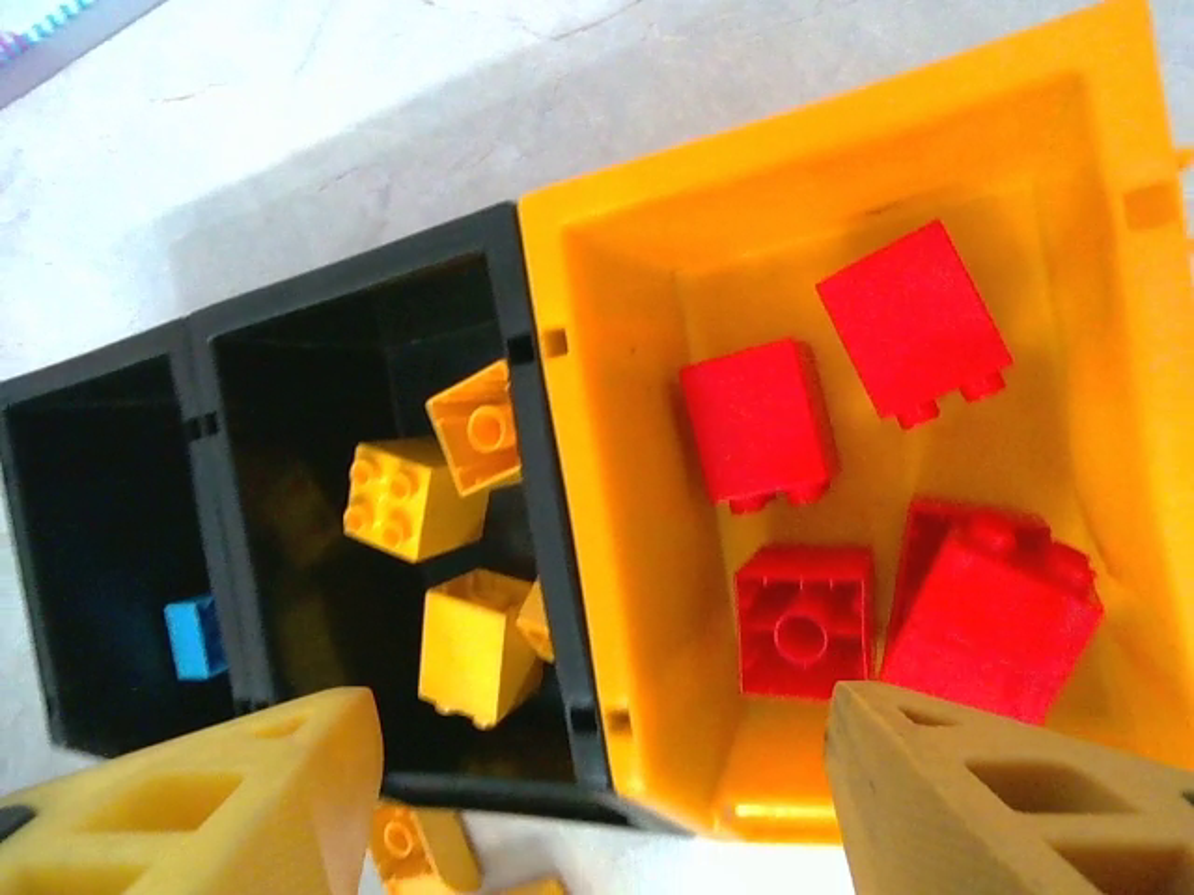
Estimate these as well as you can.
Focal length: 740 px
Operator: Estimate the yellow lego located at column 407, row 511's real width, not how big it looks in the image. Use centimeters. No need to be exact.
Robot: Something like 5 centimeters.
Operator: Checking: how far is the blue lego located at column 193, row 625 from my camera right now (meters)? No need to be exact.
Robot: 0.30 meters or so.
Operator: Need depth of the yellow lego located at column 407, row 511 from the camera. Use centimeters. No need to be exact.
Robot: Around 24 centimeters.
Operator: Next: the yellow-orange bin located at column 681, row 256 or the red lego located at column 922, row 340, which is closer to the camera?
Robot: Going with the red lego.
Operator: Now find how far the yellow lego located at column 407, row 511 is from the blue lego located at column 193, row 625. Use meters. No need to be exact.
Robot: roughly 0.14 meters
